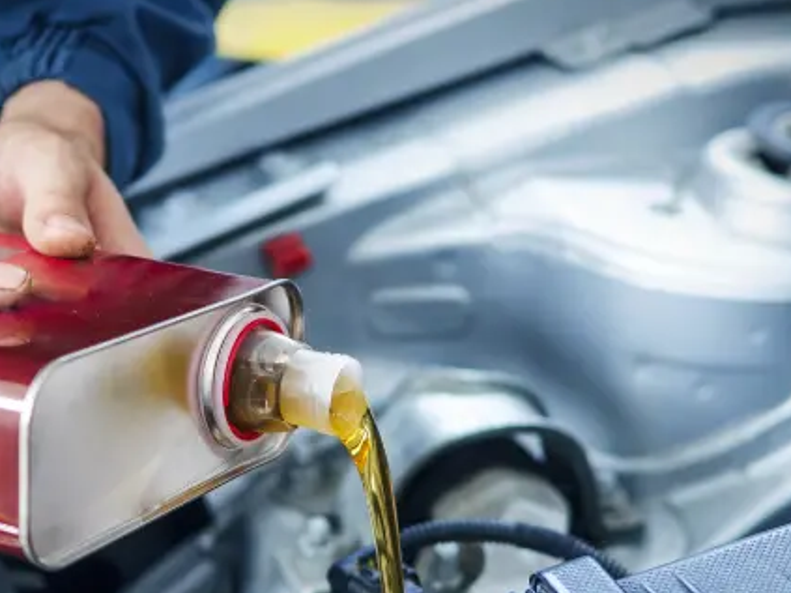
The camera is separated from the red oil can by 0.597m.
